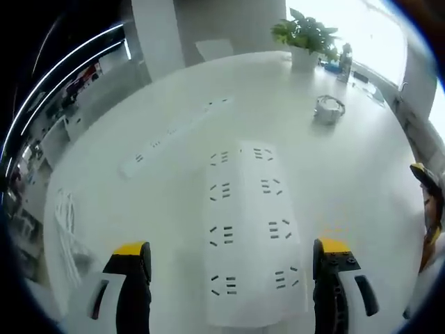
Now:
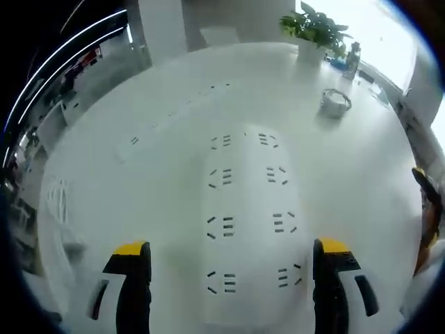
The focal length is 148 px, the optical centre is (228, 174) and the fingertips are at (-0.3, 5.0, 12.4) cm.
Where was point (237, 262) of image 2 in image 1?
[237, 266]
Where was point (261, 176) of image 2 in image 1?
[257, 188]
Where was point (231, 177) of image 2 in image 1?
[229, 190]
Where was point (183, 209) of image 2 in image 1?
[186, 220]
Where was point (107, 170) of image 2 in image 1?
[113, 186]
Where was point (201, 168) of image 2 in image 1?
[201, 183]
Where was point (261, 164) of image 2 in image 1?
[256, 177]
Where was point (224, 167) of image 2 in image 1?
[223, 181]
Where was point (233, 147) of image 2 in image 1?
[230, 162]
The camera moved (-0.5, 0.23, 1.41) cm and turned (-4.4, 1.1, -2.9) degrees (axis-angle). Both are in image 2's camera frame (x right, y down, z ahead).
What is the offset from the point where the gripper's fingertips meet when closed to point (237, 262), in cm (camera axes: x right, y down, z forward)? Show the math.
In image 1: (237, 266)
Lens distortion: too large to triangulate
Estimated depth ≈ 9.5 cm
Right of the camera ≈ 0.7 cm
Down from the camera ≈ 6.5 cm
Offset = (right, down, depth) - fingertips = (0.7, 6.5, 9.5) - (-0.3, 5.0, 12.4) = (1.0, 1.5, -2.9) cm
If I closed now, would that point be between the fingertips? maybe
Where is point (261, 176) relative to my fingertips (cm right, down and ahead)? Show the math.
In image 1: (257, 188)
Lens distortion: small
Without the rotation = (257, 188) rotated by (4.4, -1.1, 2.9) degrees = (253, 178)
Disparity in x = 253 - 261 = -8 px, too small to triangulate
Estimated depth ≈ 13.4 cm
Right of the camera = (x - centre x) × depth / focal length = (261 - 228) × 13.4 / 148 = 3.0 cm
Down from the camera = (y - centre y) × depth / focal length = (176 - 174) × 13.4 / 148 = 0.2 cm
Offset = (right, down, depth) - fingertips = (3.0, 0.2, 13.4) - (-0.3, 5.0, 12.4) = (3.3, -4.8, 1.0) cm
If I closed now, would that point be between the fingertips? no
